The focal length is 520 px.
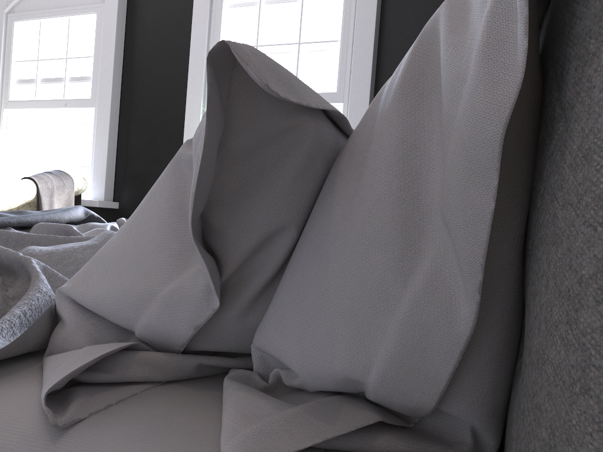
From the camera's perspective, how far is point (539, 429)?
1.19ft

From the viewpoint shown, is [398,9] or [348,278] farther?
[398,9]

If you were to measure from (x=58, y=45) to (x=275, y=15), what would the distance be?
8.72ft

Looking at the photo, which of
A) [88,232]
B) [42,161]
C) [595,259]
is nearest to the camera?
[595,259]

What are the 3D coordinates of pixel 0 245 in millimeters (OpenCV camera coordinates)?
(-781, 23, 1355)

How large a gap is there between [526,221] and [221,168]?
0.33 metres

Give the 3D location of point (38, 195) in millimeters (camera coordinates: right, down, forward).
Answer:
(-2112, -332, 4194)

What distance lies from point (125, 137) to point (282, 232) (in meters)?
5.36

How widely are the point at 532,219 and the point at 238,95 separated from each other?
31cm

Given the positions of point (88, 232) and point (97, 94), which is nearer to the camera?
point (88, 232)

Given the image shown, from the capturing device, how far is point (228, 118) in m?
0.56

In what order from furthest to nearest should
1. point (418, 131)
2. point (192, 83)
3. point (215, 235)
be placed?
point (192, 83) > point (215, 235) > point (418, 131)

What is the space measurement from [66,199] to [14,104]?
2.33 meters

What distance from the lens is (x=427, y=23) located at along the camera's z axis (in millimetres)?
511

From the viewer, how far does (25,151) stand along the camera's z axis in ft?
19.8

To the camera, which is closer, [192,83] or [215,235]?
[215,235]

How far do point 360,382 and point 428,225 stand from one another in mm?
175

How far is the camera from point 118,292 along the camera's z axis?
27.0 inches

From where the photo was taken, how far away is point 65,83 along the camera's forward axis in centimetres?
575

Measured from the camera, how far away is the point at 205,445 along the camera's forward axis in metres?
0.50

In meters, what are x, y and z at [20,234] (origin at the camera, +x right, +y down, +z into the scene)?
(-0.74, -0.01, 1.38)

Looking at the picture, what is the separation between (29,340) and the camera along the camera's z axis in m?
0.70

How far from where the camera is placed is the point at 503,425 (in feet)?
1.76
